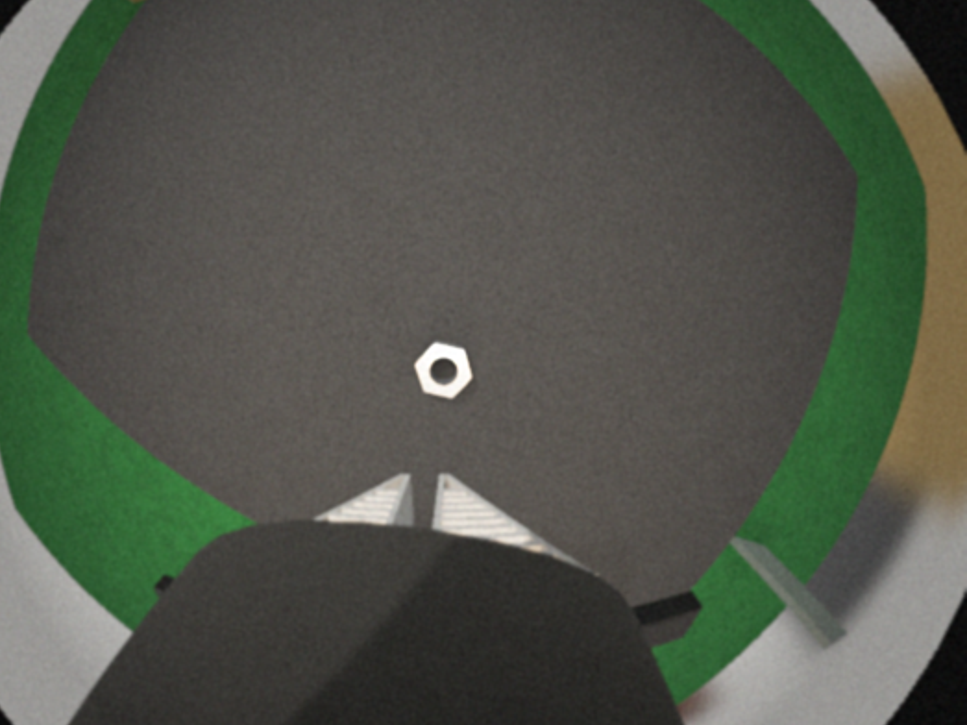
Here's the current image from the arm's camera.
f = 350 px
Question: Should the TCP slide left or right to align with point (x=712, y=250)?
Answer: Right, that's it.

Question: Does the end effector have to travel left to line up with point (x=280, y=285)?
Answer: yes

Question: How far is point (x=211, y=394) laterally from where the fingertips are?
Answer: Probably 24.0 centimeters to the left.

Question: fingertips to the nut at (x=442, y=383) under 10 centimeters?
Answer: no

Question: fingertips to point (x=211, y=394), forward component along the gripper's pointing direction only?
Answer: 19.1 centimeters or so.

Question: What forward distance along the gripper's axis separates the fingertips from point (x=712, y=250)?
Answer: About 20.0 centimeters, forward only.

